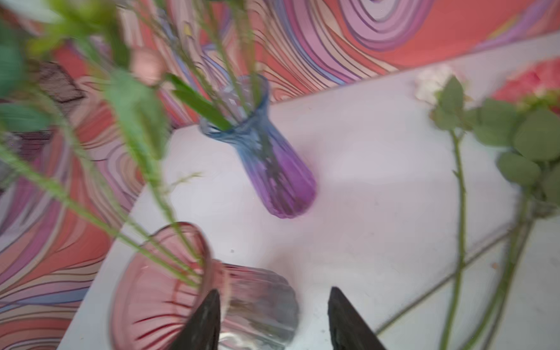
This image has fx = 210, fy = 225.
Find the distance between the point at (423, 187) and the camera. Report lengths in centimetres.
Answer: 33.6 centimetres.
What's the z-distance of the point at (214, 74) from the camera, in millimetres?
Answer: 627 millimetres.
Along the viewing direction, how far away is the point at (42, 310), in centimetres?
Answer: 48.3 centimetres.
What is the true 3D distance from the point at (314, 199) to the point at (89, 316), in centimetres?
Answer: 57.2 centimetres.
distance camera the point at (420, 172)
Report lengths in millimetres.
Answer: 350 millimetres.
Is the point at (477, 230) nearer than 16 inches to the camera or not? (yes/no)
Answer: Yes.
